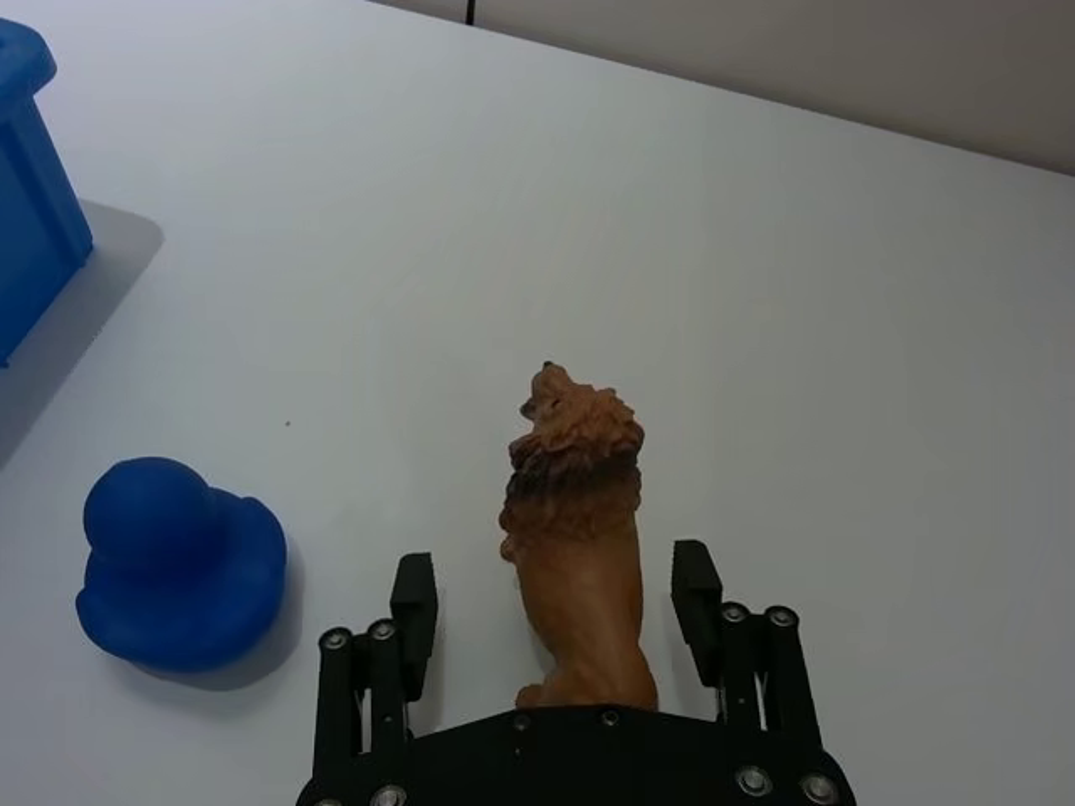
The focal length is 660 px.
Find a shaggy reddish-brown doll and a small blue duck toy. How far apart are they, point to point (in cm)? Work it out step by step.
Shaggy reddish-brown doll: at (568, 544), depth ≈ 14.9 cm
Small blue duck toy: at (180, 595), depth ≈ 15.1 cm
Offset in the image plane ≈ 9.0 cm
Depth offset = 15.1 − 14.9 = 0.2 cm
Distance = √(offset in the image plane² + depth offset²) = √(9.0² + 0.2²) = 9.0 cm
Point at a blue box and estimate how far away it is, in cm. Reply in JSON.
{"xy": [46, 242], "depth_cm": 21.2}
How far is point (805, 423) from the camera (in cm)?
25.1
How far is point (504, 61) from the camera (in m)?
0.37
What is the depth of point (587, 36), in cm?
39.1
